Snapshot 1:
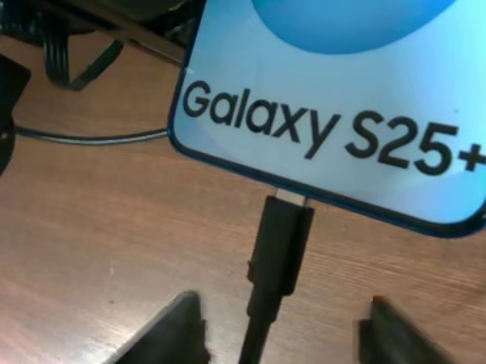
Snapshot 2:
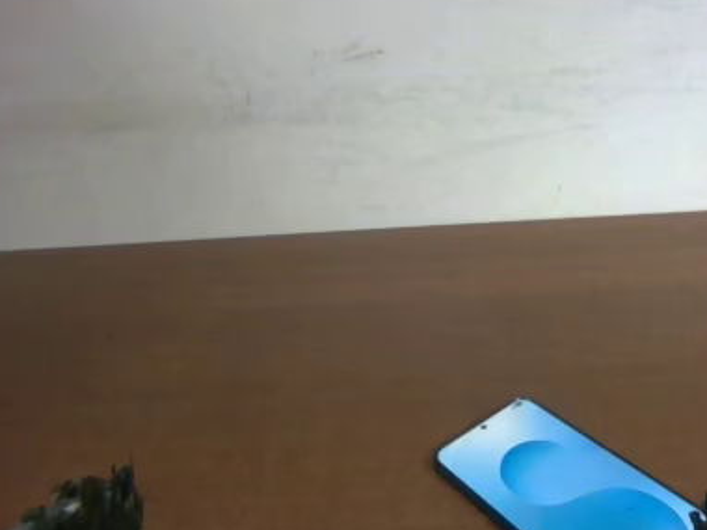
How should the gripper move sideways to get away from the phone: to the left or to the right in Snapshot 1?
left

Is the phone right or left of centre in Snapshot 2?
right

